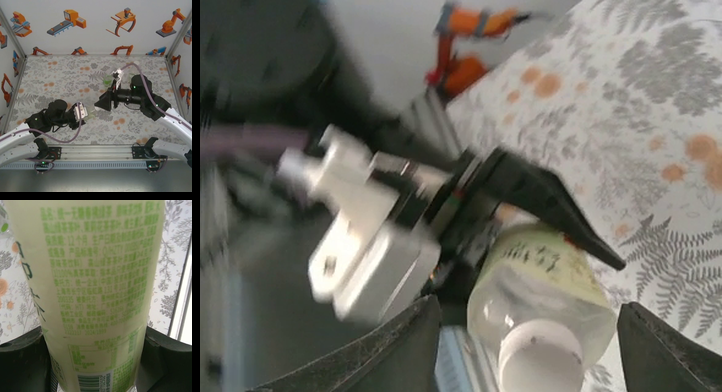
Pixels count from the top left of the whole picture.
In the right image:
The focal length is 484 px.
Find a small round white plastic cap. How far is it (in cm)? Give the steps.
Pixel: (543, 374)
Edge pixels: (498, 367), (582, 367)
Span in the image = 582 - 498 = 84 px
True span ~ 2.9 cm
Distance from the camera = focal length * true span / span in the image = 484 * 2.9 / 84 = 16.7 cm
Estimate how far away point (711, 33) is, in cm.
55.3
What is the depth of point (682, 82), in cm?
54.7
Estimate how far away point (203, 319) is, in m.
0.85
